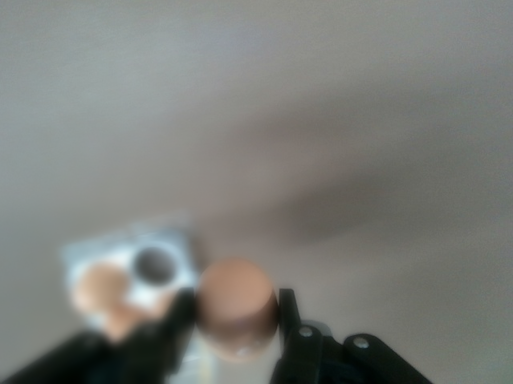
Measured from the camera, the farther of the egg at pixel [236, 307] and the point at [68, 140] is the point at [68, 140].
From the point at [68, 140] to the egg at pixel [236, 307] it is 21.7 centimetres.
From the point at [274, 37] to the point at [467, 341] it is 36.8 centimetres.
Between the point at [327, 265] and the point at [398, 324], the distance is 10.9 centimetres.
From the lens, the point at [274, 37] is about 23.9 centimetres away.
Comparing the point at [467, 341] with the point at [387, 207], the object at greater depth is the point at [467, 341].
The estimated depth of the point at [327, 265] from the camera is 30.1 centimetres.
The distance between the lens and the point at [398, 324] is 32.5 centimetres.
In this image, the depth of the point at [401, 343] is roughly 33.3 centimetres.
